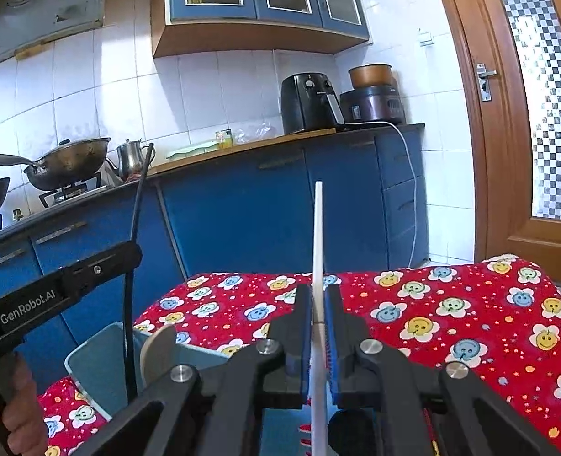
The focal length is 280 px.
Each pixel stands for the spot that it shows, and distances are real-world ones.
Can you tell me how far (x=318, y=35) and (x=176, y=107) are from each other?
766 millimetres

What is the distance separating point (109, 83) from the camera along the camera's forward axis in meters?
0.907

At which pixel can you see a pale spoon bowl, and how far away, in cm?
[157, 350], 12.5 cm

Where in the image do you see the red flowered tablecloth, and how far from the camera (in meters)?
(474,316), 0.227 meters

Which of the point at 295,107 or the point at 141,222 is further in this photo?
the point at 295,107

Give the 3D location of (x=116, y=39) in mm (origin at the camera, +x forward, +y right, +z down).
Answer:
(869, -756, -806)

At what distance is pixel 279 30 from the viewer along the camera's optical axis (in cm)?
102.6

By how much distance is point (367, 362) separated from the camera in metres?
0.072

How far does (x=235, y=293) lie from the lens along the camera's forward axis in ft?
1.348

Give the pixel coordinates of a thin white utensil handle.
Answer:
[318, 252]

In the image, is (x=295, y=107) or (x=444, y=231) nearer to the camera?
(x=295, y=107)

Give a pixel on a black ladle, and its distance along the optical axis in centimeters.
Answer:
[346,430], 10.3 centimeters

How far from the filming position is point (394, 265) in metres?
1.260

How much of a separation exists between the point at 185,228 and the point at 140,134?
24.06 inches

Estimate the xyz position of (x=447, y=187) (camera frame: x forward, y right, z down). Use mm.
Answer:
(1228, 842, -206)

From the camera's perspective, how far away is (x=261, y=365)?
0.073m

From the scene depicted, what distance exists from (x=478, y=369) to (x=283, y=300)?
0.252 meters

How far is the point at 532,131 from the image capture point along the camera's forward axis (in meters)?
0.772

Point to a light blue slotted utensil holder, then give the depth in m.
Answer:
(100, 357), 0.157 m

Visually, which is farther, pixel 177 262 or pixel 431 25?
pixel 431 25

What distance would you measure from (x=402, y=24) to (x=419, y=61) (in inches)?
9.55

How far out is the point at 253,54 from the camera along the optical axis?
1234mm
